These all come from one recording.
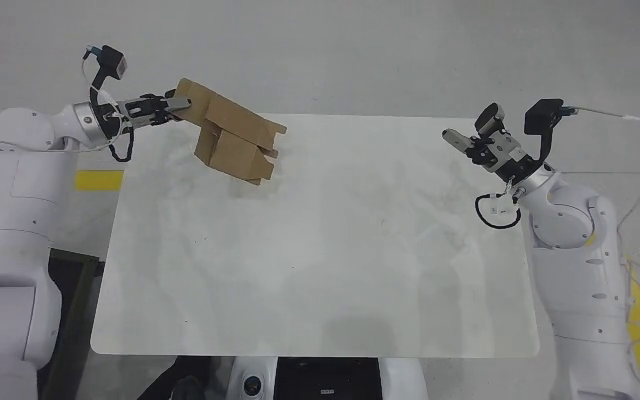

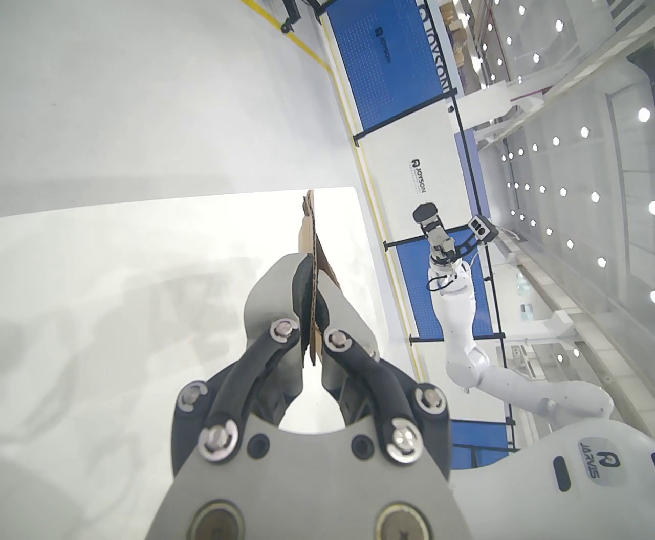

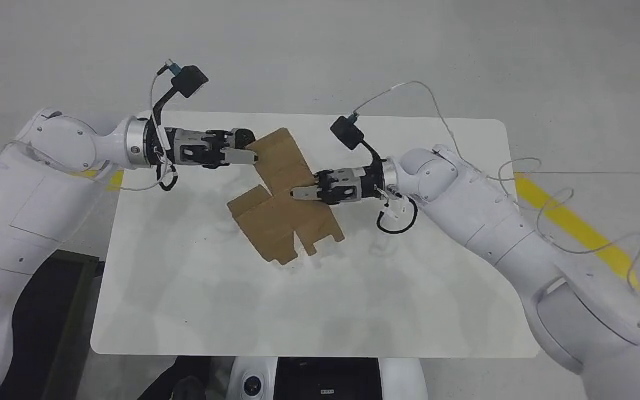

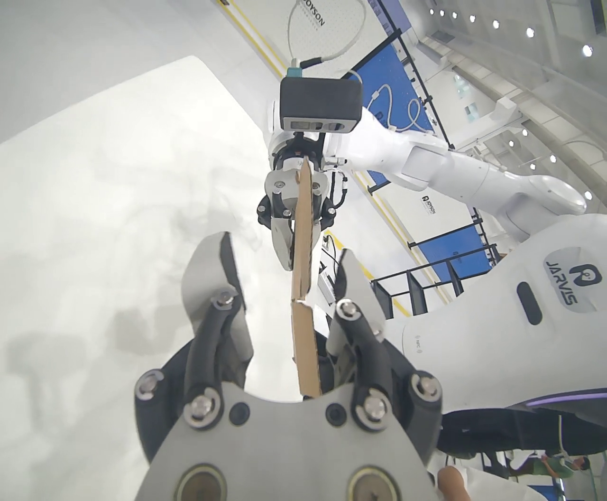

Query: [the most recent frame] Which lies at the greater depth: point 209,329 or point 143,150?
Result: Point 143,150
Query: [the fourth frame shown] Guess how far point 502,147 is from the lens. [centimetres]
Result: 411 cm
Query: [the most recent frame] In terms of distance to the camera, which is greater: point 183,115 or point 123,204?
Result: Point 183,115
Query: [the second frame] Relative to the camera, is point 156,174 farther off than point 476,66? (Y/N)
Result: N
